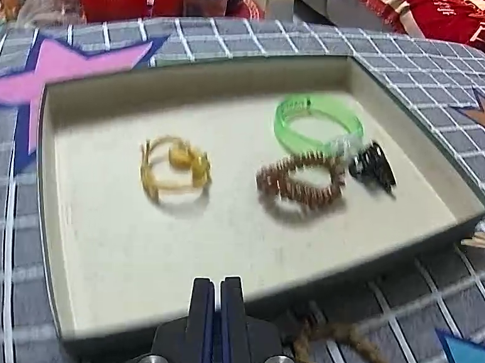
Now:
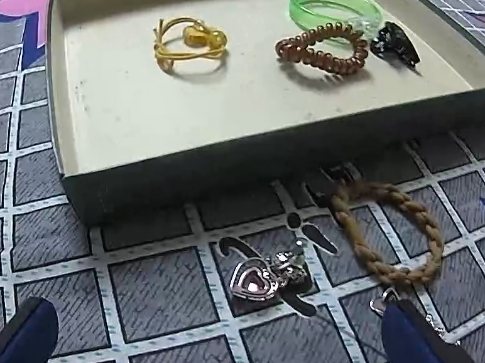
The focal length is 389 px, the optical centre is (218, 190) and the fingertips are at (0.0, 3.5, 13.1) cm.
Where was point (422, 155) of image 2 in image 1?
[384, 291]
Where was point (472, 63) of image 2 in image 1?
[448, 183]
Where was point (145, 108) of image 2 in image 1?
[130, 241]
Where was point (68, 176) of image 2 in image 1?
[65, 335]
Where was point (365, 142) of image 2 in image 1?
[331, 283]
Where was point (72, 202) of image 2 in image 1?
[67, 348]
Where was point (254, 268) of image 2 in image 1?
out of view
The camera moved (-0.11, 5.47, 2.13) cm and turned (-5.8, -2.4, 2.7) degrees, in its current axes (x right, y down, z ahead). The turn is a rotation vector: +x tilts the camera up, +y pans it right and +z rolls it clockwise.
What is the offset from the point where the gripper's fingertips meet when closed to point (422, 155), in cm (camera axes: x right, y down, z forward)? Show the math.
Same point in image 1: (384, 291)
Lens distortion: too large to triangulate
Depth by eye ≈ 19.8 cm
Right of the camera ≈ 11.6 cm
Down from the camera ≈ -1.9 cm
Offset = (right, down, depth) − fingertips = (11.6, -1.9, 19.8) − (0.0, 3.5, 13.1) = (11.6, -5.4, 6.7) cm
Is that point where the fingertips would close? no
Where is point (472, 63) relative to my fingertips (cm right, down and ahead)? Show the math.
Same point in image 1: (448, 183)
Lens distortion: too large to triangulate
Depth by eye ≈ 23.9 cm
Right of the camera ≈ 19.4 cm
Down from the camera ≈ -9.7 cm
Offset = (right, down, depth) − fingertips = (19.4, -9.7, 23.9) − (0.0, 3.5, 13.1) = (19.4, -13.2, 10.8) cm
Is that point where the fingertips would close? no
